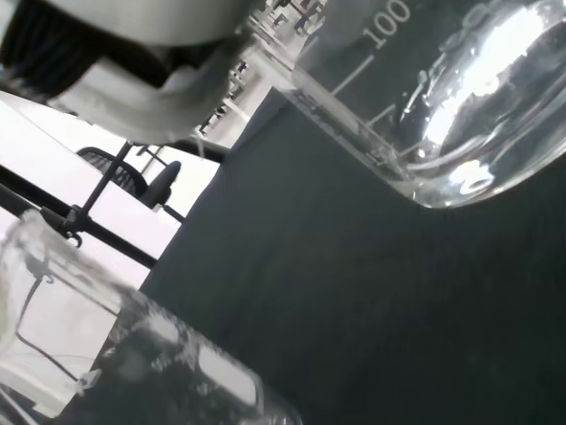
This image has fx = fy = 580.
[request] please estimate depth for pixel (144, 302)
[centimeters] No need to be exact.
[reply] 16 centimeters
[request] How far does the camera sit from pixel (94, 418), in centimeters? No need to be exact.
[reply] 14 centimeters
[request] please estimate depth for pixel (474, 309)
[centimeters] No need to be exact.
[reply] 15 centimeters
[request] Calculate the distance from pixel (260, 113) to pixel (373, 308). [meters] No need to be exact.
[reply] 0.42 meters
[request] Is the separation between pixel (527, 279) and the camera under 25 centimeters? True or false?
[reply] true
